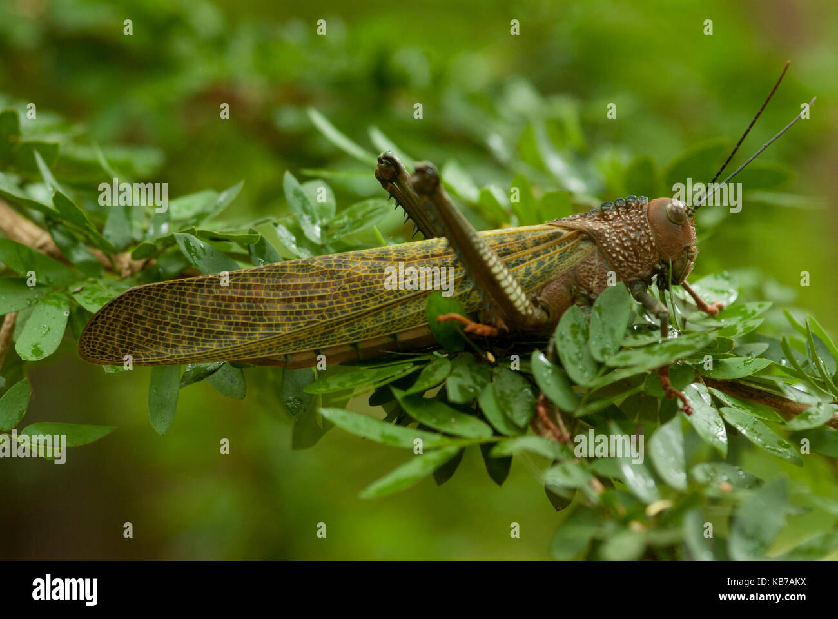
What is the distance between the camera and the grasshopper at pixel (390, 314)?
Answer: 16.2 cm.
Give the depth of the green leaf at pixel (382, 430) relative to the camera.
Answer: 13.1 cm.
Of the spot at (715, 169) and the spot at (253, 278), which has the smaller depth?
Answer: The spot at (253, 278).
What's the camera depth reading for the spot at (212, 290)?
Answer: 16.1 cm.
Estimate how far from the lens the spot at (135, 354) is.
Answer: 15.6 cm.
